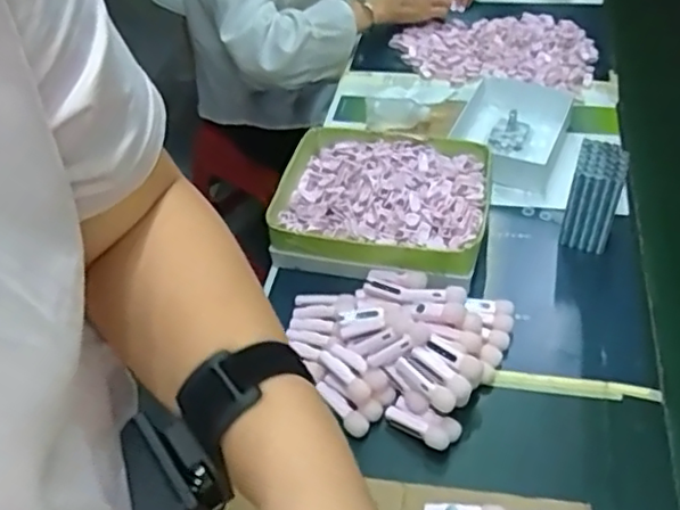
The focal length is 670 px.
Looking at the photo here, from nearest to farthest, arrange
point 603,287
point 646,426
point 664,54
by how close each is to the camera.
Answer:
point 646,426, point 603,287, point 664,54

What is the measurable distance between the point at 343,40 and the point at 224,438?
32.73 inches

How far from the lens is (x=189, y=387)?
12.89 inches

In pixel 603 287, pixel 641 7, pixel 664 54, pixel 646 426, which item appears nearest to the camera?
pixel 646 426

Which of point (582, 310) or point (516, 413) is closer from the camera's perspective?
point (516, 413)

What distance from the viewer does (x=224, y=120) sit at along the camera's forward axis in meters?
1.226

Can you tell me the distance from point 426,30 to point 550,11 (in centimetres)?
22.1

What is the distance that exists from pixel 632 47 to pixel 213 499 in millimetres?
887

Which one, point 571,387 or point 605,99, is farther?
point 605,99

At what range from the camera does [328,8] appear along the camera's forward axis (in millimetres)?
994

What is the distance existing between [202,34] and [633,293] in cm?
79.3

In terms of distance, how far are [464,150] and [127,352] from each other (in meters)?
0.538

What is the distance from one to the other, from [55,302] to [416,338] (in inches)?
16.40

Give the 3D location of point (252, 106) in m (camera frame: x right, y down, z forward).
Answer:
(-0.155, -0.265, 1.193)

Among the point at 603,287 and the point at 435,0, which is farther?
the point at 435,0

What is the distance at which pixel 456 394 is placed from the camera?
0.596 m

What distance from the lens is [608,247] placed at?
728 millimetres

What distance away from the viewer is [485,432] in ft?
2.123

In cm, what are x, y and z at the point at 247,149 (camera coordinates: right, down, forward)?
(-17.1, -19.9, 126.5)

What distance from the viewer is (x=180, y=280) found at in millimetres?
349

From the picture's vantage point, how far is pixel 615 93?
0.904 meters

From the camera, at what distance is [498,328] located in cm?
67.6

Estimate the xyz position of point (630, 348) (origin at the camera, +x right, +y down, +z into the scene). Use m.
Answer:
(0.305, 0.098, 0.698)
